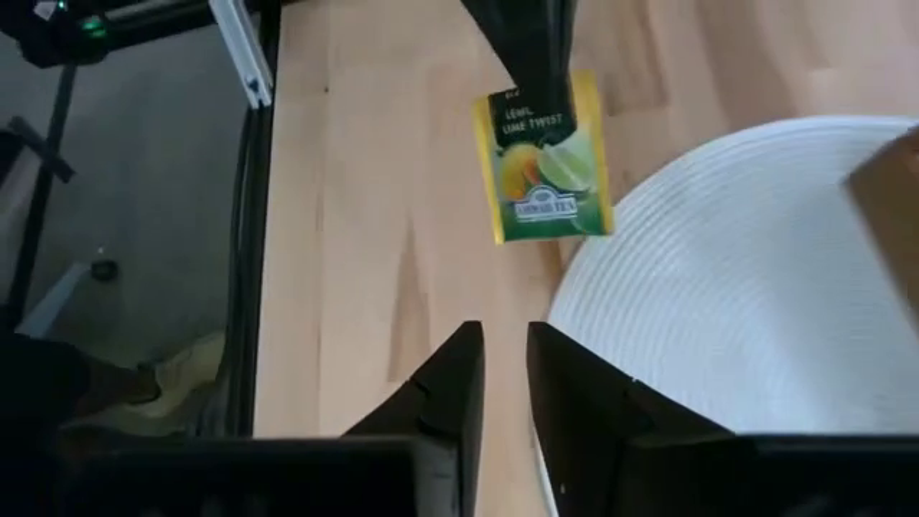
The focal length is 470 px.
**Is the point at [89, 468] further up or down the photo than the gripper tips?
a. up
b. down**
b

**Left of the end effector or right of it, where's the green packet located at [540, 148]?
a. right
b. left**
a

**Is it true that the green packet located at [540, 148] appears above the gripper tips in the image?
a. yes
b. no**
a

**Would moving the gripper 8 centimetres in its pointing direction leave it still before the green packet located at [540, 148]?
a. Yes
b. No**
a

